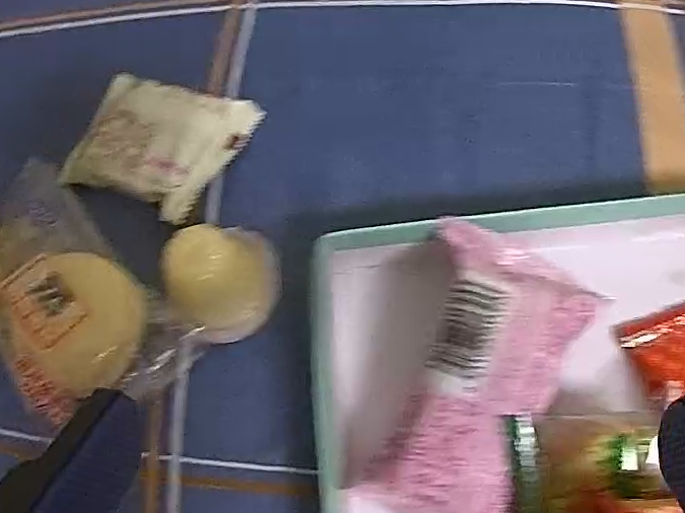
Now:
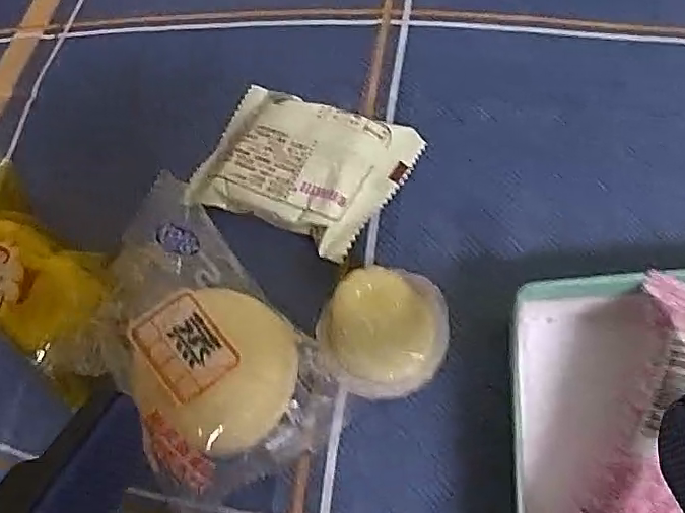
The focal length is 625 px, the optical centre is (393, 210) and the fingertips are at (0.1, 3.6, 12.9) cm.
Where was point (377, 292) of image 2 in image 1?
[201, 247]
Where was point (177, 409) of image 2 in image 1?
[39, 355]
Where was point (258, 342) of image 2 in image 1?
[105, 295]
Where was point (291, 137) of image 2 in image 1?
[141, 117]
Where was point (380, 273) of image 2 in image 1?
[206, 230]
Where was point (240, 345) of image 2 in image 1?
[89, 298]
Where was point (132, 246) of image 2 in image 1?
[7, 221]
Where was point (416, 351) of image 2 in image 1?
[248, 298]
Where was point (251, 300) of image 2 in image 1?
[100, 260]
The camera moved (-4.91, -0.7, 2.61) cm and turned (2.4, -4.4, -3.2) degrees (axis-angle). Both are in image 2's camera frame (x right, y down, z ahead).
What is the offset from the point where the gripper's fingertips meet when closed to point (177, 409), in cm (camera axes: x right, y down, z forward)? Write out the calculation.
Same point in image 1: (39, 355)
Lens distortion: too large to triangulate
Estimated depth: about 17.3 cm
Right of the camera: about -6.5 cm
Down from the camera: about 6.0 cm
From the fingertips = (right, down, depth) - fingertips = (-6.5, 6.0, 17.3) - (0.1, 3.6, 12.9) = (-6.6, 2.4, 4.4) cm
If I closed now, would that point be between the fingertips? no
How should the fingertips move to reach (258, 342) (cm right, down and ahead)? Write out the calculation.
Same point in image 1: (105, 295)
Lens distortion: too large to triangulate
Estimated depth: about 19.1 cm
Right of the camera: about -4.3 cm
Down from the camera: about 4.2 cm
From the fingertips = (right, down, depth) - fingertips = (-4.3, 4.2, 19.1) - (0.1, 3.6, 12.9) = (-4.4, 0.6, 6.2) cm
If I closed now, would that point be between the fingertips? no
